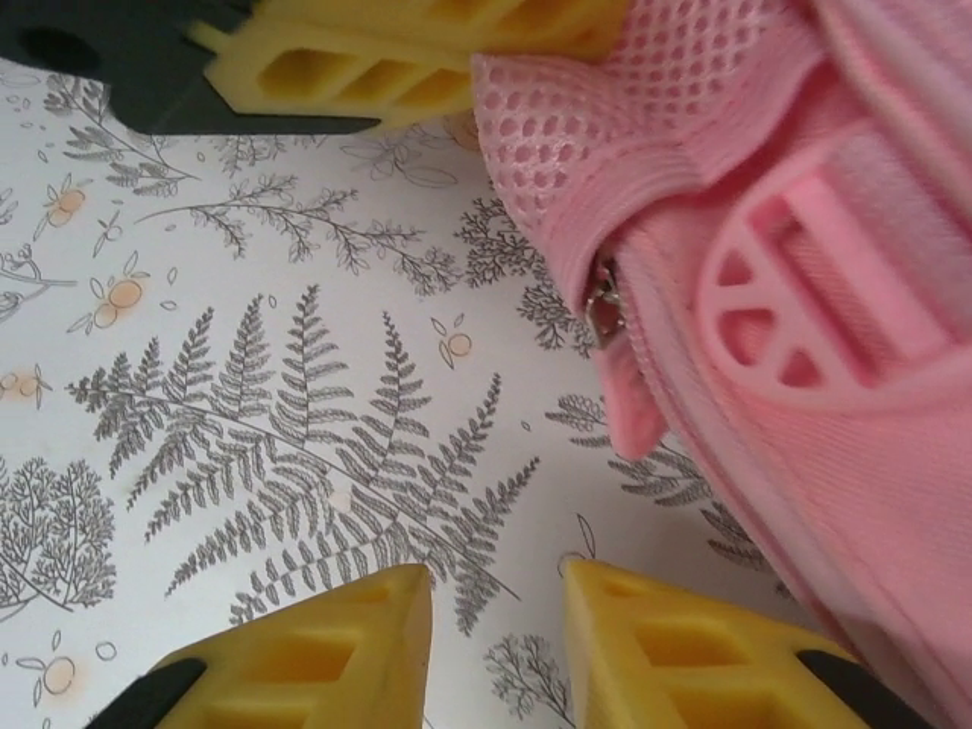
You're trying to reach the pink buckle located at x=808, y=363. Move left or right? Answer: right
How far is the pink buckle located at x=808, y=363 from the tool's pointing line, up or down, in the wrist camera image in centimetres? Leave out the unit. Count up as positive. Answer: 4.4
